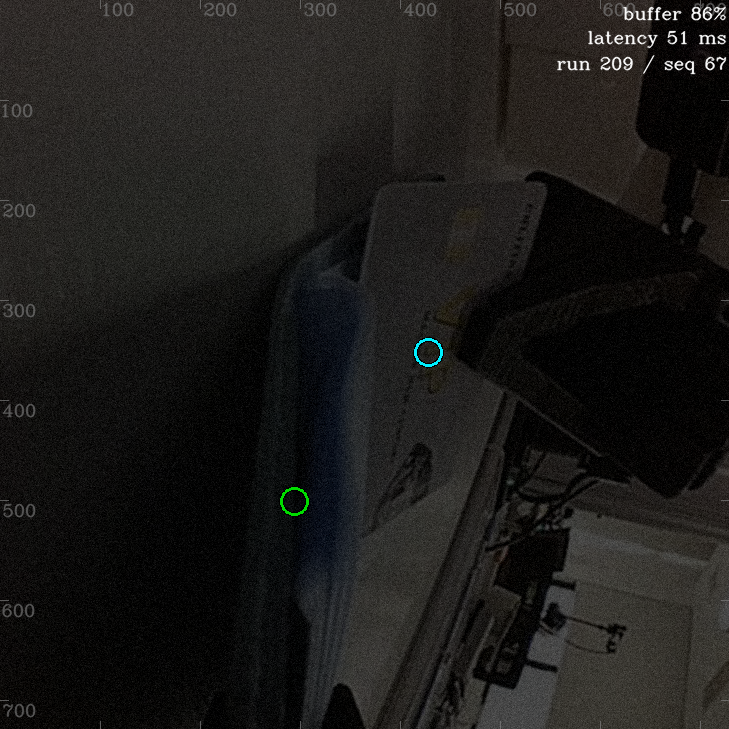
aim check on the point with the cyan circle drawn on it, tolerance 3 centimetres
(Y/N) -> N.
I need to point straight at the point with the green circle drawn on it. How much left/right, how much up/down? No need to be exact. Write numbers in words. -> Right by zero centimetres and up by four centimetres.
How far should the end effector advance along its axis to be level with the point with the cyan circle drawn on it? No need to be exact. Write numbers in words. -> Seven centimetres.
